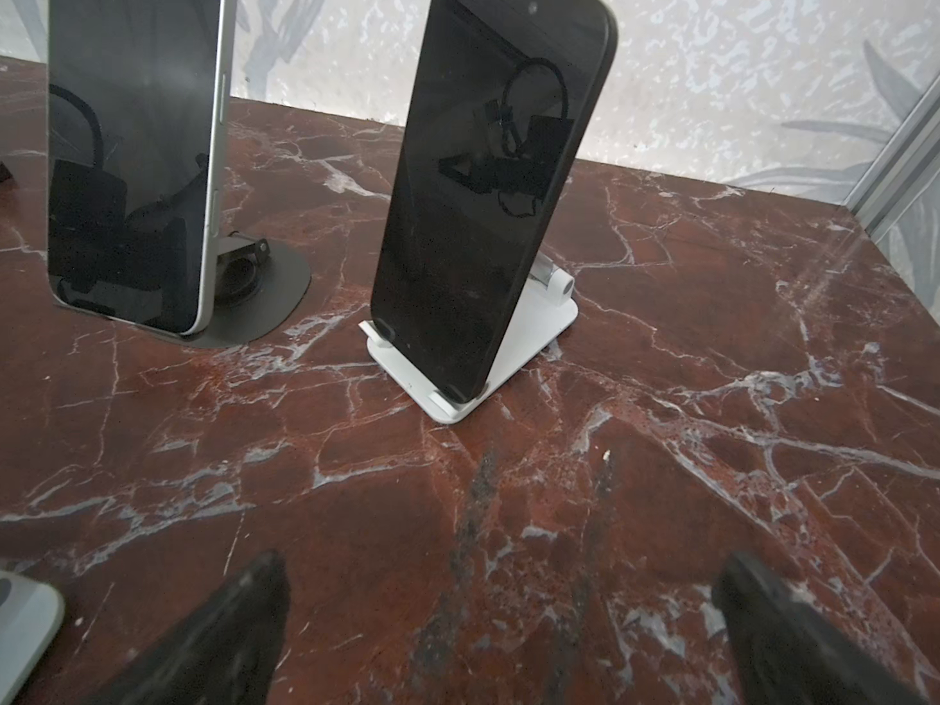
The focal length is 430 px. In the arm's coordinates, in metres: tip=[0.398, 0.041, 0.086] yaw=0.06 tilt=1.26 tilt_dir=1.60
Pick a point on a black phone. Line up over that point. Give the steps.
Black phone: pixel (519, 37)
Going straight down, the gripper lands at: (466, 653)
Gap right in the picture: about 0.000 m
Gap up in the picture: about 0.123 m
Picture right, in the arm's axes = (cos(yaw), sin(yaw)) = (cos(0.06), sin(0.06)) = (0.998, 0.060)
Picture up, in the arm's axes = (-sin(yaw), cos(yaw)) = (-0.060, 0.998)
Move = gap right * picture right + gap up * picture up = 0.000 * (0.998, 0.060) + 0.123 * (-0.060, 0.998) = (-0.007, 0.123) m
Target = tip + move = (0.398, 0.041) + (-0.007, 0.123) = (0.391, 0.164) m
Length of the move = sqrt((-0.007)^2 + 0.123^2) = 0.123 m
Already lined up (within 0.02 m)? 0.123 >= 0.02, so no
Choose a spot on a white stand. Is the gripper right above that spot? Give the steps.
White stand: pixel (544, 313)
Going straight down, the gripper lands at: (466, 653)
Gap right in the picture: about 0.037 m
Gap up in the picture: about 0.148 m
Picture right, in the arm's axes = (cos(yaw), sin(yaw)) = (cos(0.06), sin(0.06)) = (0.998, 0.060)
Picture up, in the arm's axes = (-sin(yaw), cos(yaw)) = (-0.060, 0.998)
Move = gap right * picture right + gap up * picture up = 0.037 * (0.998, 0.060) + 0.148 * (-0.060, 0.998) = (0.028, 0.150) m
Target = tip + move = (0.398, 0.041) + (0.028, 0.150) = (0.426, 0.191) m
Length of the move = sqrt(0.028^2 + 0.150^2) = 0.153 m
Lined up (within 0.02 m)? 0.153 >= 0.02, so no
